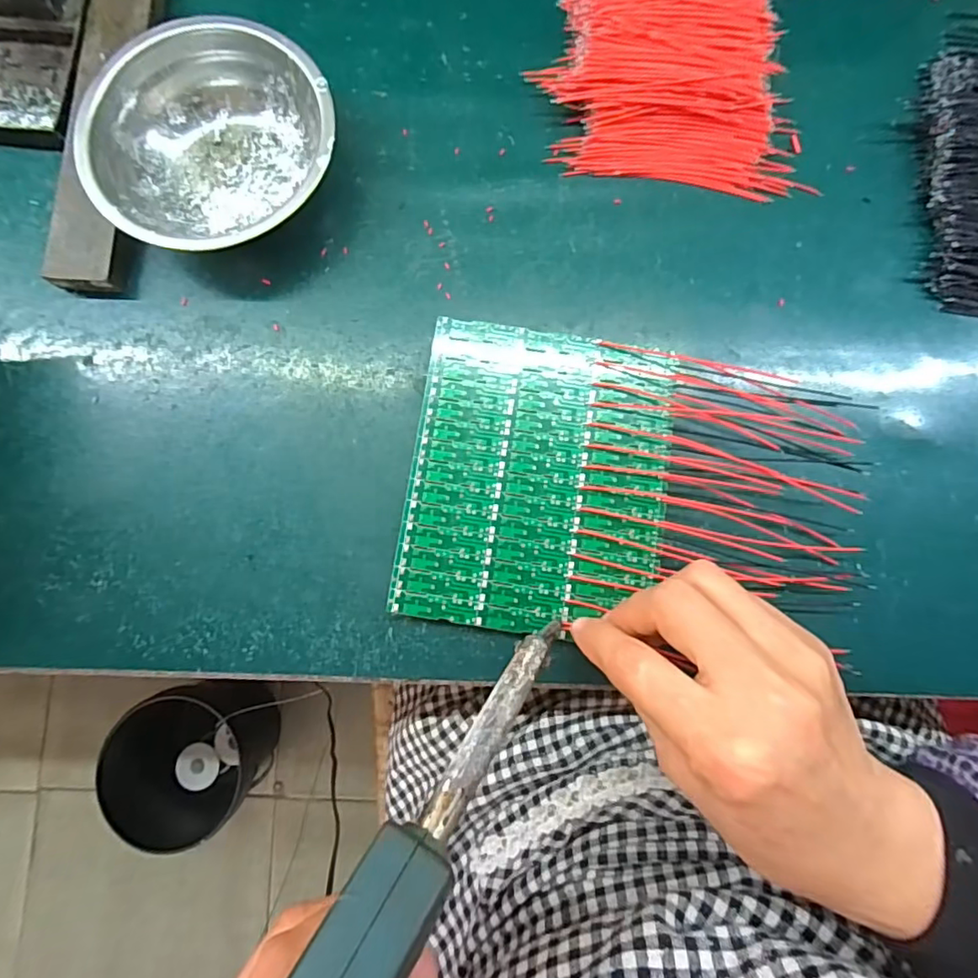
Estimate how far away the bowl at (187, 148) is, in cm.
30.2
